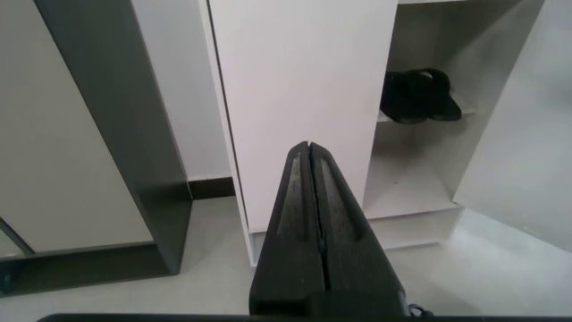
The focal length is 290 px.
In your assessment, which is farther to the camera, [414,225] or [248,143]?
[414,225]

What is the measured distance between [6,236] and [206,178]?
1.550ft

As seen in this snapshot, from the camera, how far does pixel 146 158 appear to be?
631mm

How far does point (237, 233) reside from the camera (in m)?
0.845

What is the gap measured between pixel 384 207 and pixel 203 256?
0.495 meters

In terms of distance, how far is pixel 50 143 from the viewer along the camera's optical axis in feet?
1.564

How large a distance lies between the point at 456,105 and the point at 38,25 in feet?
2.334

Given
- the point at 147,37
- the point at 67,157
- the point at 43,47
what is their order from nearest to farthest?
the point at 43,47
the point at 67,157
the point at 147,37

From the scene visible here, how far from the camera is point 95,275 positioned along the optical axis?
0.726 metres

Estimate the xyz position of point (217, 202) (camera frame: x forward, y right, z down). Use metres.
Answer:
(0.948, -0.224, 0.124)

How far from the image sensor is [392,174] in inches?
31.03

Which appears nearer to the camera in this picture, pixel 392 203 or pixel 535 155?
pixel 535 155

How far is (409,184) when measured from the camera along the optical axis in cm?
75.6

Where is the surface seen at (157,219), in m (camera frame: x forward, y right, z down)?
(0.659, -0.293, 0.125)

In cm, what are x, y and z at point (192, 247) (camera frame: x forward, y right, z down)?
(81.8, -26.4, 23.3)

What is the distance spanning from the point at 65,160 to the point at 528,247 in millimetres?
1100

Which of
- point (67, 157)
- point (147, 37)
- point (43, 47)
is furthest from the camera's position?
point (147, 37)

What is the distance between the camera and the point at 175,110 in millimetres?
783

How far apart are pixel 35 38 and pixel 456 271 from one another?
95.3 centimetres

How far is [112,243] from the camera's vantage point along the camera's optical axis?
636mm

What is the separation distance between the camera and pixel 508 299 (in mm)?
683

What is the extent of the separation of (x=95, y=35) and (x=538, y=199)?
87.3 centimetres

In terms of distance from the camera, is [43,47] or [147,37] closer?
[43,47]
